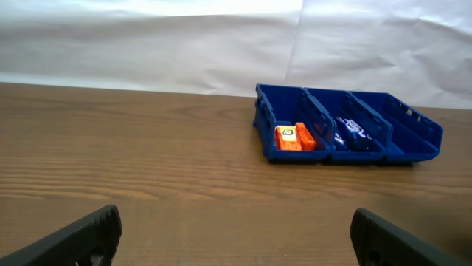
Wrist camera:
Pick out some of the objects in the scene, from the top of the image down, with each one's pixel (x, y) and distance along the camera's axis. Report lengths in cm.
1. blue plastic bin: [341, 103], 50.7 cm
2. blue plastic bin: [275, 105], 50.4 cm
3. blue plastic bin: [414, 137], 43.6 cm
4. orange snack package: [285, 138], 40.8 cm
5. blue snack package: [357, 139], 40.0 cm
6. orange snack package: [307, 142], 39.6 cm
7. blue snack package: [339, 142], 41.2 cm

